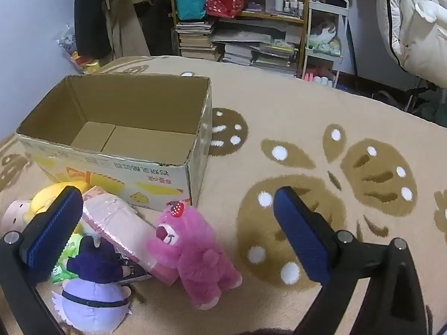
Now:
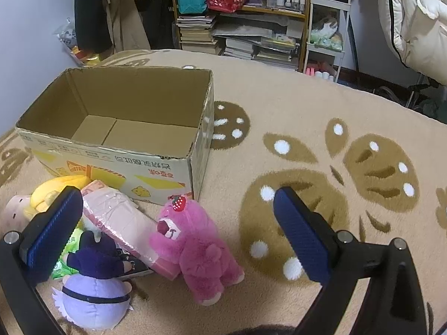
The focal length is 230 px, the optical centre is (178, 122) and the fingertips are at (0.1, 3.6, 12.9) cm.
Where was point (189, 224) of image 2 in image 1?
[187, 229]
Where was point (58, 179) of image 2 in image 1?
[57, 185]
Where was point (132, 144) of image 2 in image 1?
[131, 151]
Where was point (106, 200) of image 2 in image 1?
[105, 206]
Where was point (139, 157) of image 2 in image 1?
[138, 164]
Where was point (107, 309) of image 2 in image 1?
[106, 313]
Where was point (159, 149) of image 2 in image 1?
[157, 155]
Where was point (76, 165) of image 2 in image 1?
[76, 171]
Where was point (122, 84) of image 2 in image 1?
[121, 91]
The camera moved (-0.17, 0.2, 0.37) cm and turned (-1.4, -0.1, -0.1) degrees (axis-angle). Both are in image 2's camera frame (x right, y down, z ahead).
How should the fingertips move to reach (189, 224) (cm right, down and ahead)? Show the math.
Match in image 1: (187, 229)
Lens distortion: small
Without the rotation = (187, 229) rotated by (1.4, 0.1, 0.1) degrees = (187, 222)
Shift in x = 187 - 189 = -2 px, too small to triangulate
Depth by eye ≈ 20.8 cm
Right of the camera ≈ 1.1 cm
Down from the camera ≈ 9.9 cm
Offset = (right, down, depth) - fingertips = (1.1, 9.9, 20.8) - (0.1, 3.6, 12.9) = (1.0, 6.3, 7.9) cm
Between the fingers? no
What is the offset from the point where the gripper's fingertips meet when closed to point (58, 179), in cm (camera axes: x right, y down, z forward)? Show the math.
Match in image 1: (57, 185)
Lens distortion: too large to triangulate
Depth by eye ≈ 24.2 cm
Right of the camera ≈ -14.4 cm
Down from the camera ≈ 6.9 cm
Offset = (right, down, depth) - fingertips = (-14.4, 6.9, 24.2) - (0.1, 3.6, 12.9) = (-14.5, 3.3, 11.3) cm
Between the fingers? no
